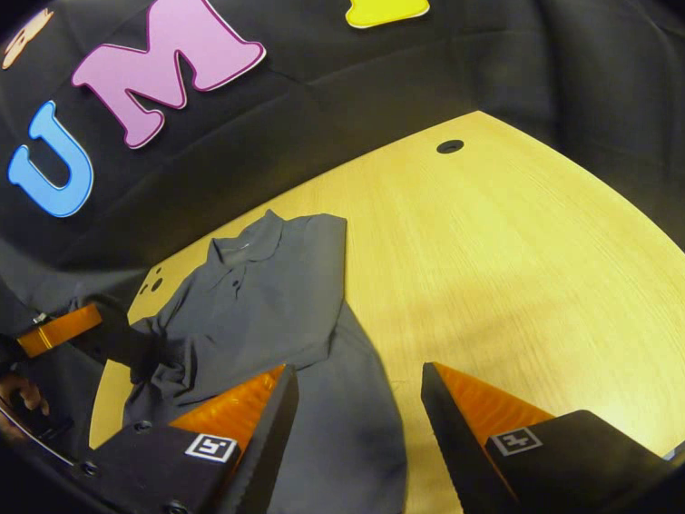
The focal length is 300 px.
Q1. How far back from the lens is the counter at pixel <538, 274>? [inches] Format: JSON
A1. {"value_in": 9.3}

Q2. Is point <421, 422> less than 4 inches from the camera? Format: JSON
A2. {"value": false}

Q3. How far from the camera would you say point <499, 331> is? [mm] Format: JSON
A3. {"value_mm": 224}

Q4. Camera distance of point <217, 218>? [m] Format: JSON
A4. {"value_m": 0.708}

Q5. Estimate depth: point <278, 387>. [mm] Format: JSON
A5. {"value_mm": 122}

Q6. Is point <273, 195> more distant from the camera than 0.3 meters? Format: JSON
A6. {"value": true}

